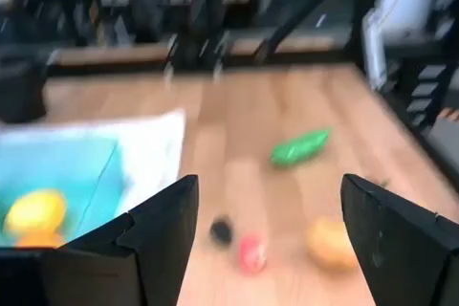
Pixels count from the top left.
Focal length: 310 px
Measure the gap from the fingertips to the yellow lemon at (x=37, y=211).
about 30.8 cm

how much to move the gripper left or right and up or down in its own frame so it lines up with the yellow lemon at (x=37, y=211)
left 22.0 cm, down 12.6 cm

